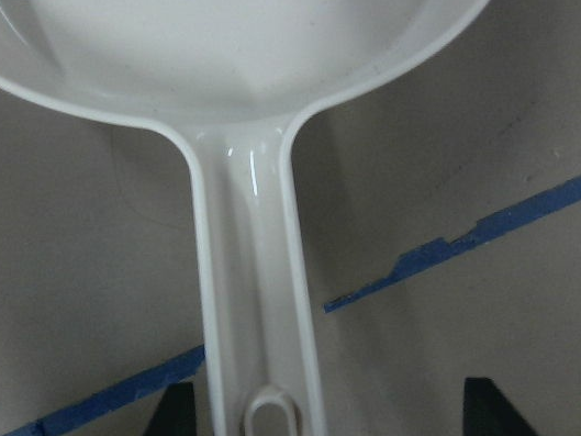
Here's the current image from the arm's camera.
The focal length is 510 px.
- lens-to-point at (580,58) distance: 8.7 inches
- sensor-to-point at (237,198) distance: 5.9 inches
- distance camera to the point at (136,104): 8.2 inches
- closest to lens, the point at (37,145) or the point at (245,280): the point at (245,280)
